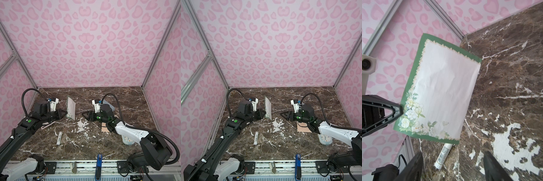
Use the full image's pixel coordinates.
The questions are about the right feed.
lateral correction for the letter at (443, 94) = left
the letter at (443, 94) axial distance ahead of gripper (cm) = 10
